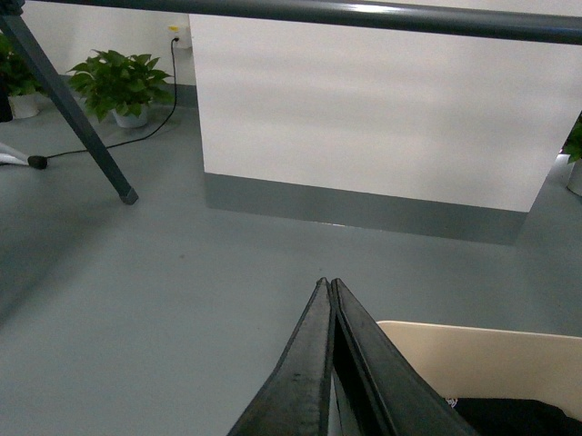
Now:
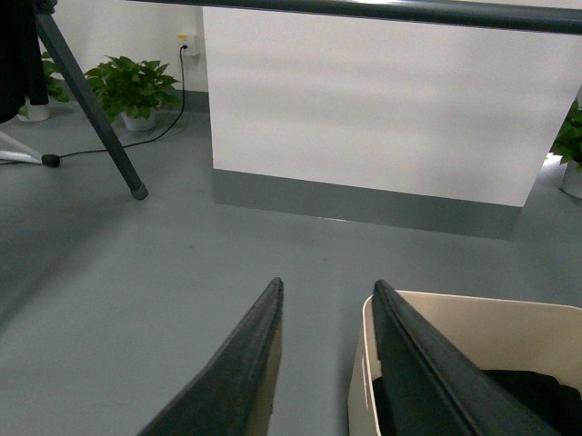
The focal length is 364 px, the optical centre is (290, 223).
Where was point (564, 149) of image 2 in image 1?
[571, 147]
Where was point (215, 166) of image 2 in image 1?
[206, 170]
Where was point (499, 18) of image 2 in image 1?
[510, 29]
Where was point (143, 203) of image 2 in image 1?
[132, 209]
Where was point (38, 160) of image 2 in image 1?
[24, 161]
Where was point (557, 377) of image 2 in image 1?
[564, 409]
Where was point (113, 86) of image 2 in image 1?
[101, 82]
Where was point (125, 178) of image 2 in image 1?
[113, 183]
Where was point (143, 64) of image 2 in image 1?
[132, 58]
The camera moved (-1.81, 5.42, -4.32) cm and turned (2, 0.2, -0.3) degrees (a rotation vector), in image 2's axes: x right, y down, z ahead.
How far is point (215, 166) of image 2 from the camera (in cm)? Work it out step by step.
In image 1: (206, 170)
Lens distortion: small
Without the rotation = (206, 170) rotated by (-2, -0.2, 0.3) degrees = (205, 182)
Parallax in y = 182 - 166 = 16 px
Pixels from centre = 182 - 223 = -41 px
Depth = (focal length × move down - pixels from centre × move ahead) / parallax = (364 × 5.42 - (-41) × (-4.32)) / 16 = (1972.88 - 177.12) / 16 = 1795.76 / 16 = 112.2 cm
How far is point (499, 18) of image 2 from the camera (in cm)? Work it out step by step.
In image 1: (510, 29)
Lens distortion: small
Without the rotation = (510, 29) rotated by (-2, -0.2, 0.3) degrees = (505, 47)
Parallax in y = 47 - 18 = 29 px
Pixels from centre = 47 - 223 = -176 px
Depth = (focal length × move down - pixels from centre × move ahead) / parallax = (364 × 5.42 - (-176) × (-4.32)) / 29 = (1972.88 - 760.32) / 29 = 1212.56 / 29 = 41.8 cm
